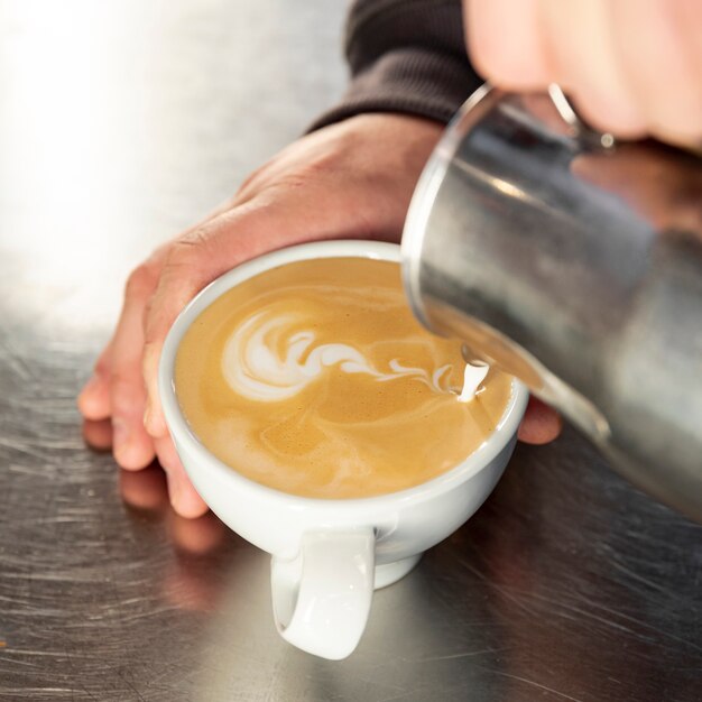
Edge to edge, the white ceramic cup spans 11 centimetres.
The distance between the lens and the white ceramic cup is 47 centimetres.
